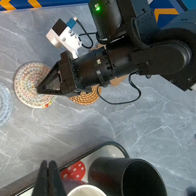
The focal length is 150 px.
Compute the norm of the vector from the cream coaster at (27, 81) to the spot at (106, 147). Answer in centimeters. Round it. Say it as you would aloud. Twenty-two centimetres
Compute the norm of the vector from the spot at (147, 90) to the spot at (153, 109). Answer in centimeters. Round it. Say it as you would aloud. Five centimetres
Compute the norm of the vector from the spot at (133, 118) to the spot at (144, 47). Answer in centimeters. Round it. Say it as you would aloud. Twenty-five centimetres
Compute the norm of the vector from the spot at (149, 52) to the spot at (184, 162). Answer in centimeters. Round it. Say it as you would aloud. Thirty-seven centimetres
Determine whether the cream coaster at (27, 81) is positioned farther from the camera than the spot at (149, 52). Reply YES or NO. YES
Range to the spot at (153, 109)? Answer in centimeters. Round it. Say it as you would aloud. Forty-eight centimetres
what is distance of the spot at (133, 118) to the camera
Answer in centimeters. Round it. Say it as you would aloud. Forty-three centimetres
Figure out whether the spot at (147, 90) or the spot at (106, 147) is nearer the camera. The spot at (106, 147)
